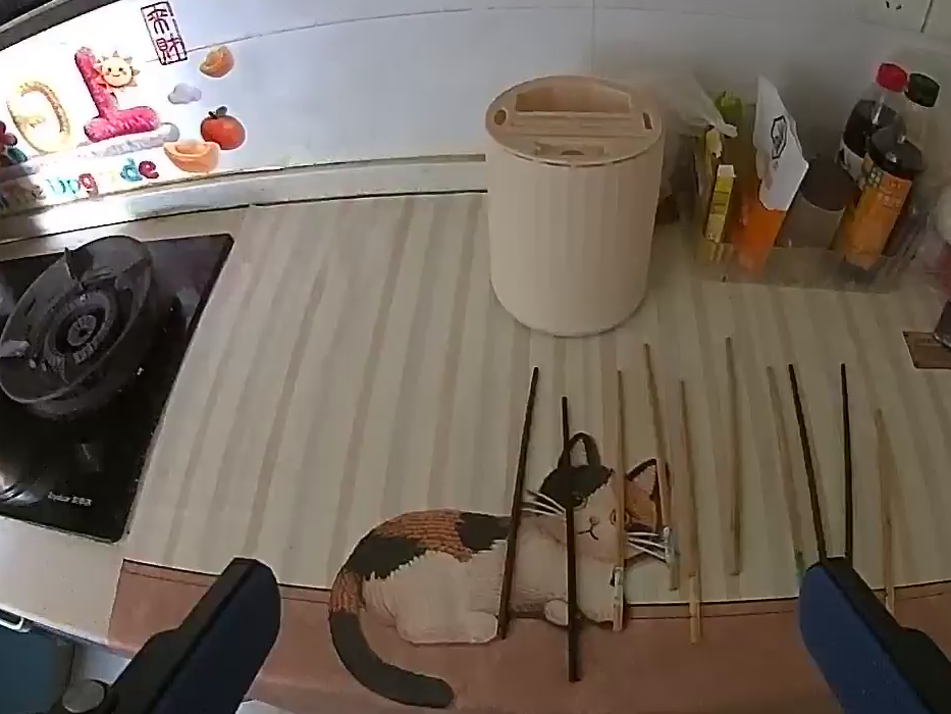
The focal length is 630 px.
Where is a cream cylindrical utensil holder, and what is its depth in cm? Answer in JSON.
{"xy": [573, 207], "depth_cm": 45.5}
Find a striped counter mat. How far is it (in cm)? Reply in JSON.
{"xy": [351, 379], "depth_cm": 56.5}
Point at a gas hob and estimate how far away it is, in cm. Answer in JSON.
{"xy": [53, 369], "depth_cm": 53.4}
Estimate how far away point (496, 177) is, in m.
0.469
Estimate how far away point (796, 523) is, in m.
0.477
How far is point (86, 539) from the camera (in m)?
0.465
